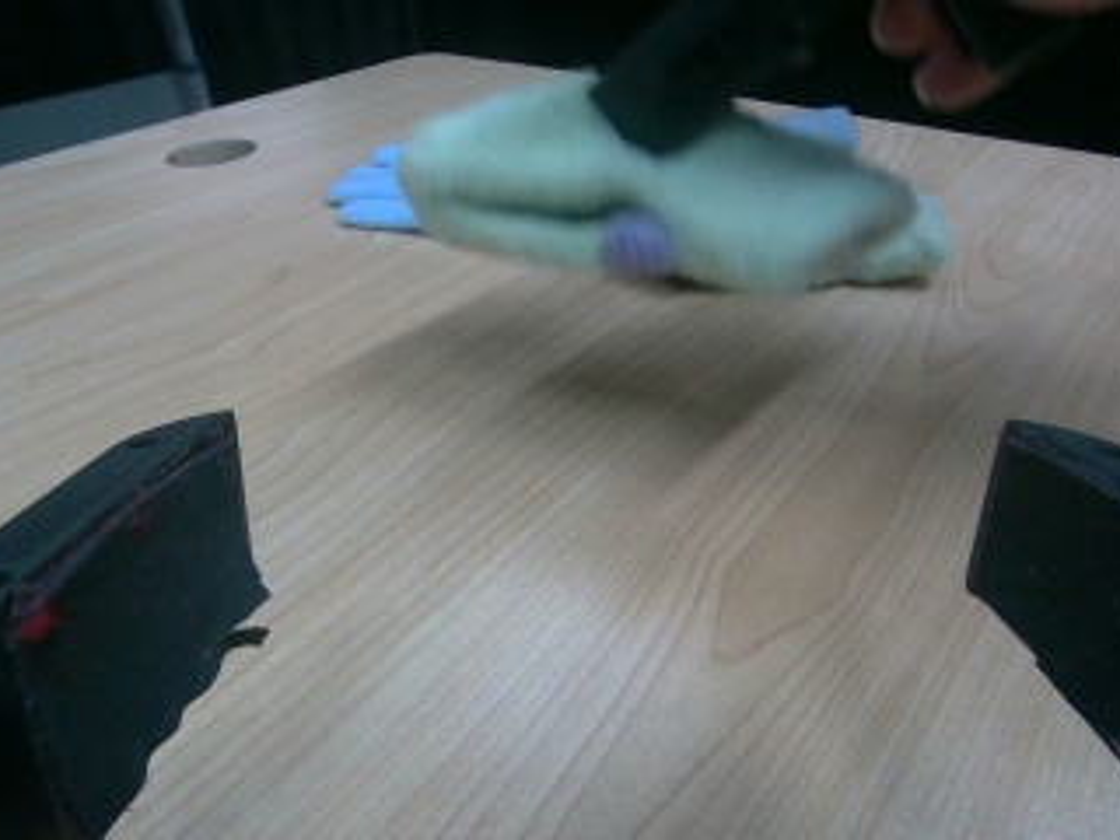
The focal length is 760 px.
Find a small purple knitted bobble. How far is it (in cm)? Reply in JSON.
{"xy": [638, 253], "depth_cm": 17.1}
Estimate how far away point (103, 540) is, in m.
0.068
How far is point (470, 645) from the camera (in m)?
0.153
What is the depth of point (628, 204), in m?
0.171
